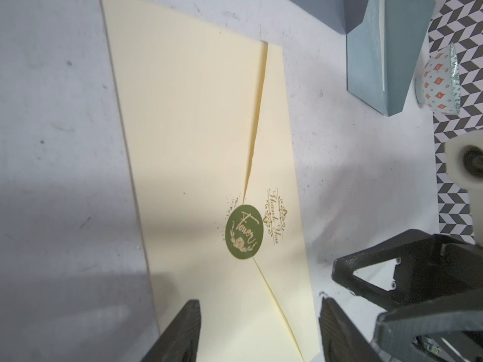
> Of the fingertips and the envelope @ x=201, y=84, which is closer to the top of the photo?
The envelope @ x=201, y=84 is nearer the top of the photo than the fingertips.
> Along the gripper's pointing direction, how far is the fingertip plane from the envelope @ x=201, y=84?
Around 67 millimeters to go.
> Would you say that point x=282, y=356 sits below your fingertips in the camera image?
Yes.
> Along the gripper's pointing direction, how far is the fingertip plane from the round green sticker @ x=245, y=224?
Around 48 millimeters to go.
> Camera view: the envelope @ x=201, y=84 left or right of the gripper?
From what I can see, left.
